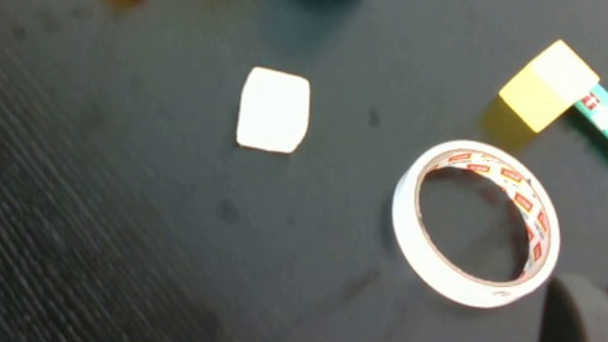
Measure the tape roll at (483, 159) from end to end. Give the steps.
True size ≈ 9.2 cm
Edges: (414, 164), (537, 287)
Apparent size = √((537 - 414)² + (287 - 164)²) = 174 px
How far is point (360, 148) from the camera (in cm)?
48.3
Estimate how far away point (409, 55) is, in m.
0.53
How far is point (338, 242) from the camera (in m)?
0.45
